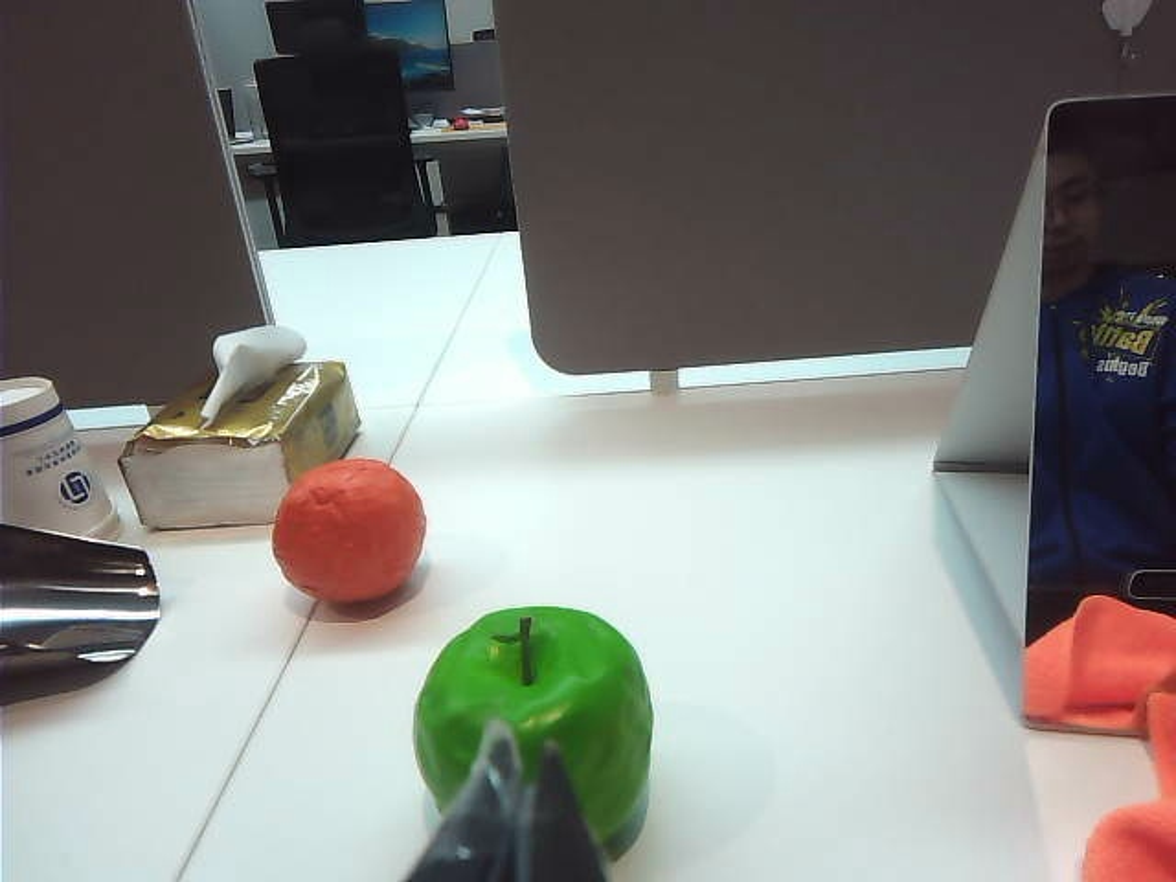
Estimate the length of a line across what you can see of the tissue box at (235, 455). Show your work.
Actual size ≈ 15.3 cm
Endpoints: (125, 483), (358, 424)
Size in pixels = sqrt((358 - 125)^2 + (483 - 424)^2) = 240 px
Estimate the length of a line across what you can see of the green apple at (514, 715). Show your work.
Actual size ≈ 7.6 cm
Endpoints: (420, 692), (650, 748)
Size in pixels = sqrt((650 - 420)^2 + (748 - 692)^2) = 237 px
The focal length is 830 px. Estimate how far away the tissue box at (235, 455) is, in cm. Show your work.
Distance = focal length * actual size / size in pixels = 830 * 15.3 / 240 = 52.9 cm
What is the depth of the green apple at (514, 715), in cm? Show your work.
Distance = focal length * actual size / size in pixels = 830 * 7.6 / 237 = 26.6 cm
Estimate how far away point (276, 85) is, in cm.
281.4
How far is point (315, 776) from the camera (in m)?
0.325
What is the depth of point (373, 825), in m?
0.301
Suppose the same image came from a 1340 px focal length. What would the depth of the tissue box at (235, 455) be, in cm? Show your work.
Distance = focal length * actual size / size in pixels = 1340 * 15.3 / 240 = 85.4 cm
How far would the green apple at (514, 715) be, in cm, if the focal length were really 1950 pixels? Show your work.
Distance = focal length * actual size / size in pixels = 1950 * 7.6 / 237 = 62.5 cm
